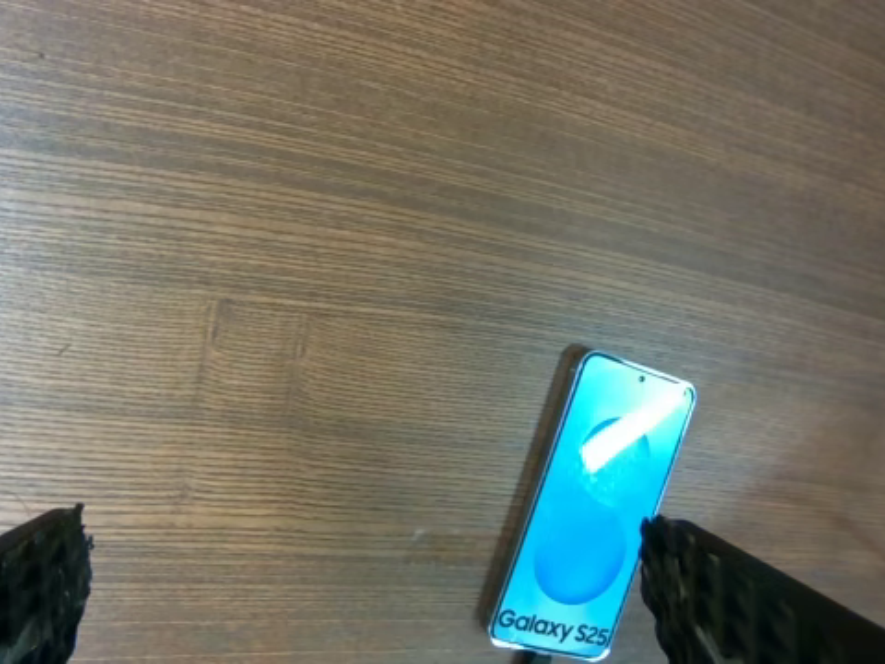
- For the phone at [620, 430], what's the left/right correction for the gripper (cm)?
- Right 11.8 cm
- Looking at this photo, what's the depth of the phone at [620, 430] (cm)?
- 28.7 cm
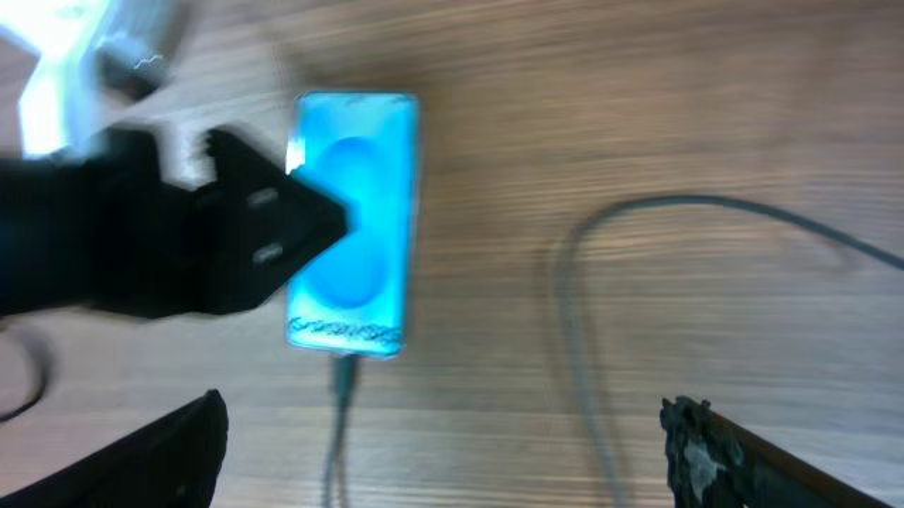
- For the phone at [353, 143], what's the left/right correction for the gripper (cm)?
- Left 5.3 cm
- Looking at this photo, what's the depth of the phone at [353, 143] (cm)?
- 25.3 cm
